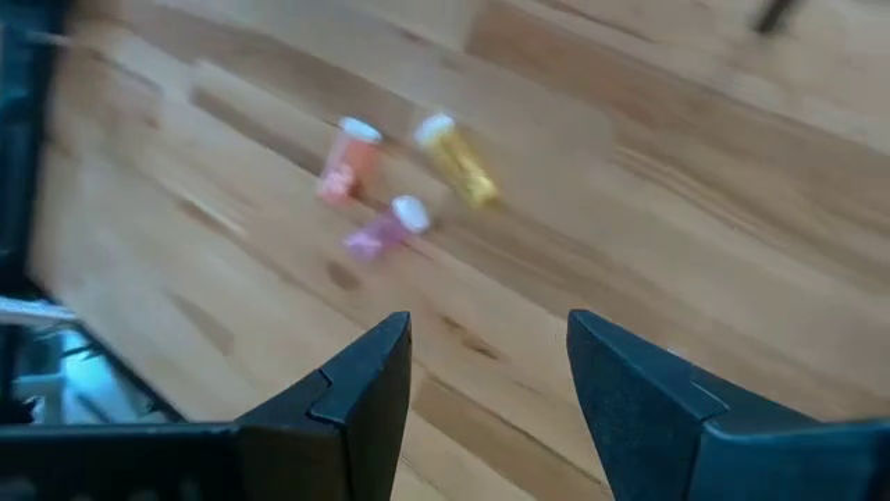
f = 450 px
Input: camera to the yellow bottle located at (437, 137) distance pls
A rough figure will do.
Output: About 319 millimetres
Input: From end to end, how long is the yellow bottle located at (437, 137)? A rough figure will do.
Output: About 75 millimetres
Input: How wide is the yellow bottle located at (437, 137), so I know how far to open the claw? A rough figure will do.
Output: About 24 millimetres
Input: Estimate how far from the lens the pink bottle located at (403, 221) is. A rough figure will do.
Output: About 343 millimetres
